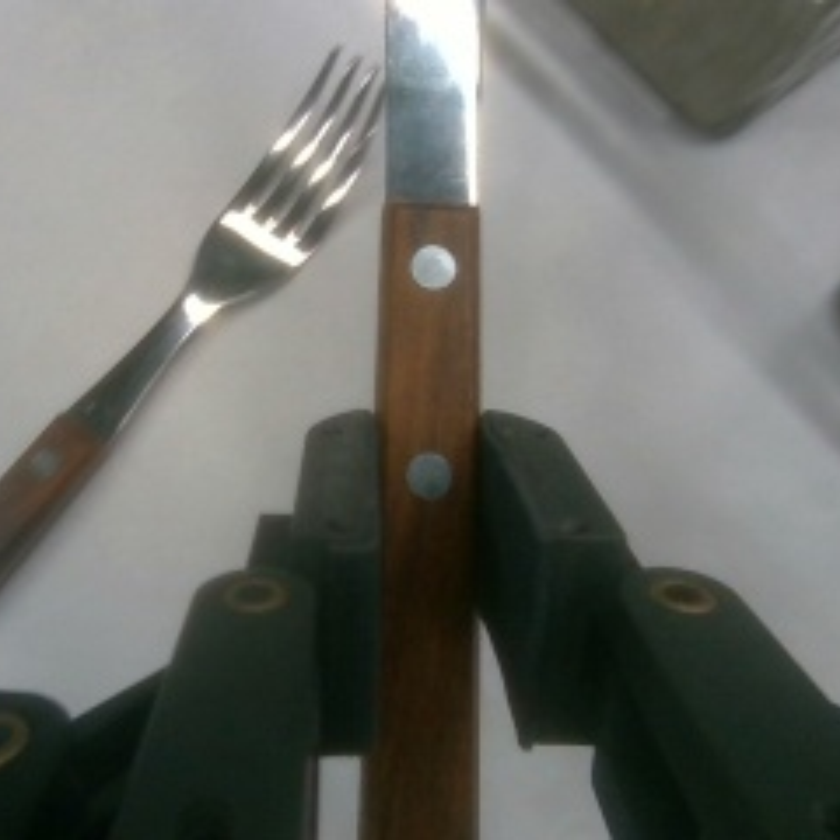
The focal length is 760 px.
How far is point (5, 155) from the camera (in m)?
0.19
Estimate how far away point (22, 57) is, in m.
0.20
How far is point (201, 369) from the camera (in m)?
0.18
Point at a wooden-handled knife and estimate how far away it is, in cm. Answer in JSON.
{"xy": [428, 369], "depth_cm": 8.7}
